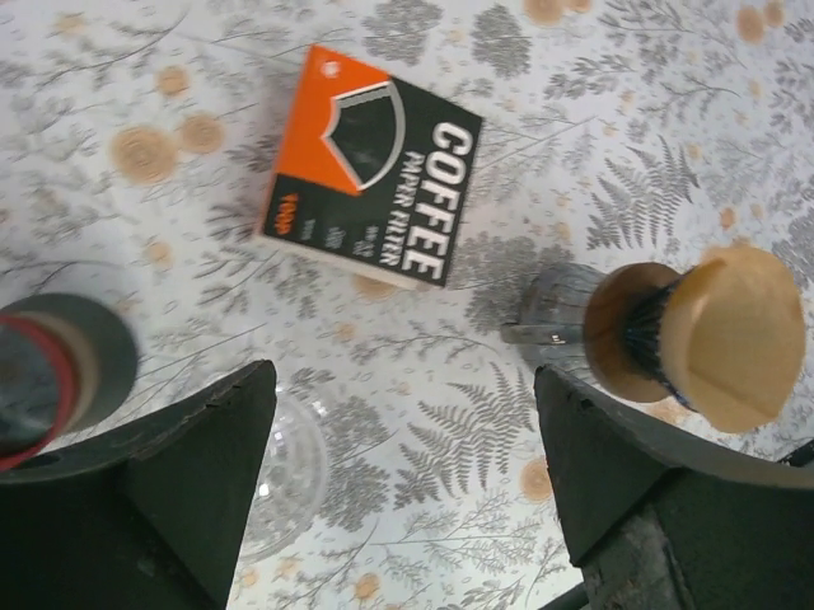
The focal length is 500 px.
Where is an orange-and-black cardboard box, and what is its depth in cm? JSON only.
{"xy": [377, 158], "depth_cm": 32.8}
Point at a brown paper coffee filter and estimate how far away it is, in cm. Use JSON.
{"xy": [733, 329], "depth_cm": 30.7}
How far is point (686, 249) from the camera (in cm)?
50.1
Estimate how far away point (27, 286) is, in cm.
31.4
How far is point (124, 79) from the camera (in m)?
0.331
